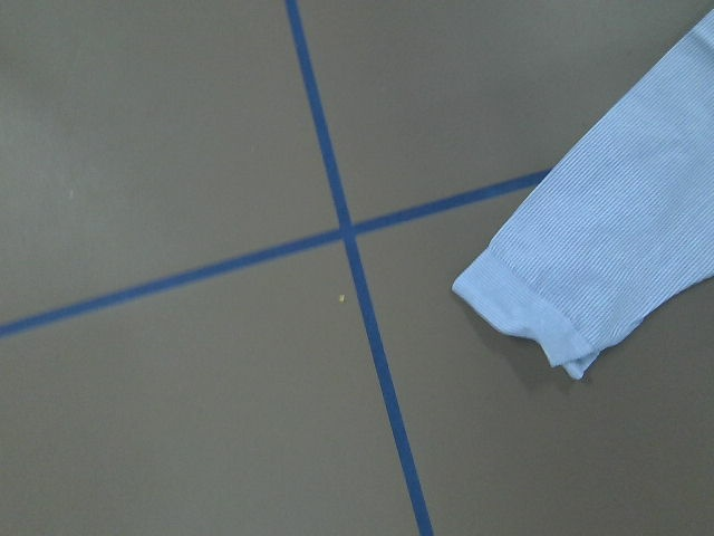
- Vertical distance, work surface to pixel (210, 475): 0.0 centimetres
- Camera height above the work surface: 40.9 centimetres
